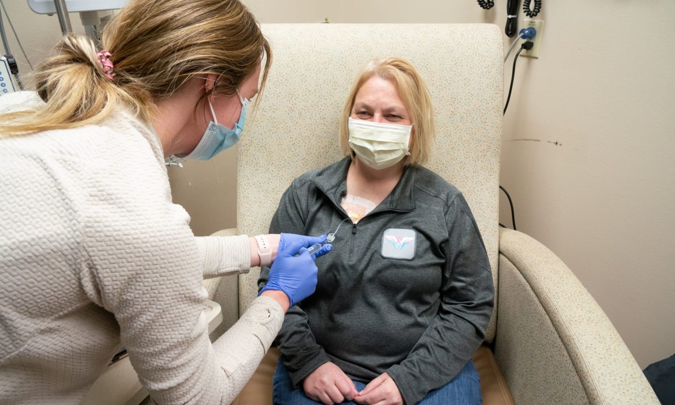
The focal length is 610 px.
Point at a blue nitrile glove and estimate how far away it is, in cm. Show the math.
Position in the image: (295, 267)
Opposite edges: (290, 306), (304, 236)
Span in the image = √((304 - 290)² + (306 - 236)²) = 71 px
True span ≈ 15.5 cm
Distance from the camera = focal length · true span / span in the image = 610 · 15.5 / 71 = 133.2 cm
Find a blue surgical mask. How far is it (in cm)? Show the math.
Position in the image: (219, 135)
Opposite edges: (196, 159), (248, 100)
Span in the image = √((248 - 196)² + (159 - 100)²) = 79 px
True span ≈ 16.1 cm
Distance from the camera = focal length · true span / span in the image = 610 · 16.1 / 79 = 124.3 cm
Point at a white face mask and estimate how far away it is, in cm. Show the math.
Position in the image: (378, 142)
Opposite edges: (349, 136), (407, 148)
Span in the image = √((407 - 349)² + (148 - 136)²) = 59 px
True span ≈ 14.0 cm
Distance from the camera = focal length · true span / span in the image = 610 · 14.0 / 59 = 144.7 cm
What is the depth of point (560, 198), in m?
1.80
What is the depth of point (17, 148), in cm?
91.9
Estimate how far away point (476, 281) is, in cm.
144.0
